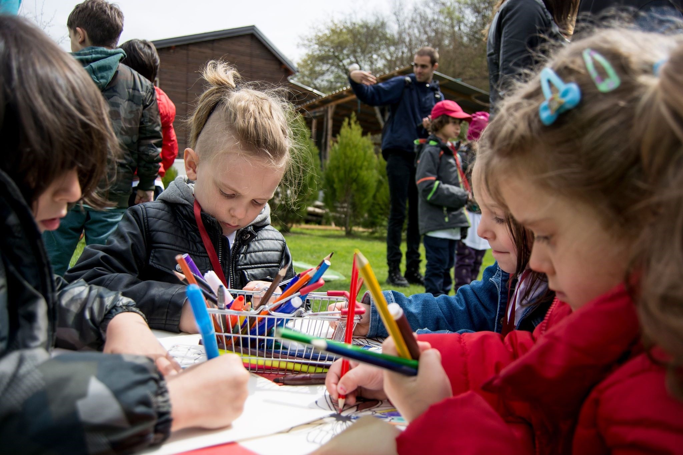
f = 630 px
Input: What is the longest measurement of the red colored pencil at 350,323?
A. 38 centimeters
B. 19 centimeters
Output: B
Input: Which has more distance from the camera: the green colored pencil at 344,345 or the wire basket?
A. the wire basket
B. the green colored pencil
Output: A
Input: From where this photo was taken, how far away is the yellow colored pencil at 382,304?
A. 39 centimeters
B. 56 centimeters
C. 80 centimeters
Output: B
